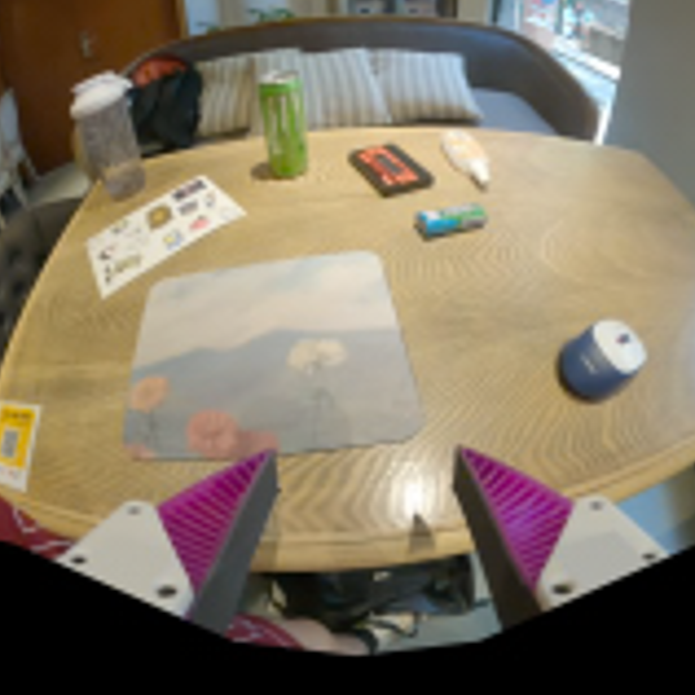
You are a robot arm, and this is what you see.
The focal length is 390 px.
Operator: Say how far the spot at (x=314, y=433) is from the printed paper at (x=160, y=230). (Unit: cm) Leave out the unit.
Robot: 35.6
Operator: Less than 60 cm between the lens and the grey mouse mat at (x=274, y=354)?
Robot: Yes
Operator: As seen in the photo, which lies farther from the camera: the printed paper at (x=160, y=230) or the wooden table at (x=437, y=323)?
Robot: printed paper
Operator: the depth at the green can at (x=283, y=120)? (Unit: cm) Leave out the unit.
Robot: 43.5
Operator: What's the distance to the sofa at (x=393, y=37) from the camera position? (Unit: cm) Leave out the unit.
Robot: 111.8
